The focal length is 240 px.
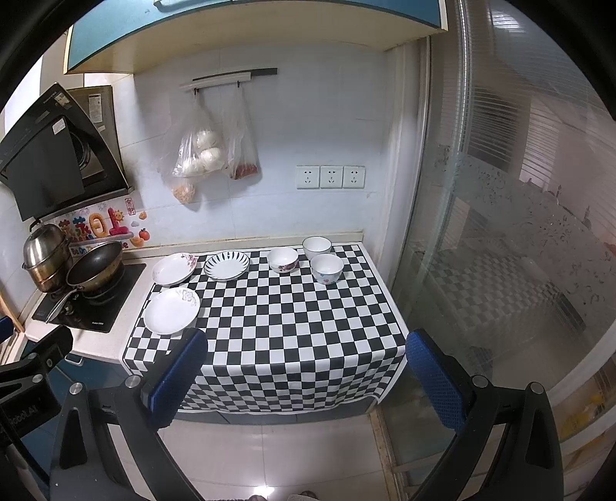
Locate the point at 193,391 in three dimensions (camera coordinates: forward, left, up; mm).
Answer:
(600, 349, -400)

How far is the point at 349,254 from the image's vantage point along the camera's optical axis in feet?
3.101

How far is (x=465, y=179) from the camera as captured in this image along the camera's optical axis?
18.85 inches

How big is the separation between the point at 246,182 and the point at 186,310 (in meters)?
0.496

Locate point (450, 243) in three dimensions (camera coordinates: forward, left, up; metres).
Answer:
(0.580, -0.408, 0.053)

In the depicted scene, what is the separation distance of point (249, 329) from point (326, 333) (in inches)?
8.60

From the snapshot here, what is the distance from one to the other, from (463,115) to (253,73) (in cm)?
63.0

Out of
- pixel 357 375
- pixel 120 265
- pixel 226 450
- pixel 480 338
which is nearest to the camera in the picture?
pixel 480 338

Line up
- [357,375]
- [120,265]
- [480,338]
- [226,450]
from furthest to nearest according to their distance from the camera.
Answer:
[226,450] > [120,265] > [357,375] > [480,338]

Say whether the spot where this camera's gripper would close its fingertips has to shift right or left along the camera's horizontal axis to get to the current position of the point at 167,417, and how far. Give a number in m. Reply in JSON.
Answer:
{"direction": "left", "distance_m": 0.052}

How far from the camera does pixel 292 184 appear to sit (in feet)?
2.781

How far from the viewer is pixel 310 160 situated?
2.612 feet

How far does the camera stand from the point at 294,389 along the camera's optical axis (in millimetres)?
620

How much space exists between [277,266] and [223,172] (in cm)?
37.4

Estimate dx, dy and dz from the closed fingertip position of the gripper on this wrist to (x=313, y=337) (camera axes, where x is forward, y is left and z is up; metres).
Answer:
(0.501, -0.019, -0.168)

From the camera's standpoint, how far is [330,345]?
0.609m

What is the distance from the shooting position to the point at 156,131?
0.639 m

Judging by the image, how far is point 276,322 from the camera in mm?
670

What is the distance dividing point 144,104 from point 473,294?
120.3 centimetres

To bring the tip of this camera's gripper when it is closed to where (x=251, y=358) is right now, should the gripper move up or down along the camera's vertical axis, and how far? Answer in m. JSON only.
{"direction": "down", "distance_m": 0.212}

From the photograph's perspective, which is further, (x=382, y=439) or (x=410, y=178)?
(x=382, y=439)

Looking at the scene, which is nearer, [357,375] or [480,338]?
[480,338]

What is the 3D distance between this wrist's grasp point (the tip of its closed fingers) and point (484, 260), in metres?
0.534

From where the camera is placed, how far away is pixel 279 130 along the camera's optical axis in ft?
2.355

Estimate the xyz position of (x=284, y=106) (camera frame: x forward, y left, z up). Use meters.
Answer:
(0.668, 0.070, 0.516)

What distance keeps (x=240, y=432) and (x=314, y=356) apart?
0.839 m

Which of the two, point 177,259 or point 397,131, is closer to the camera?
point 397,131
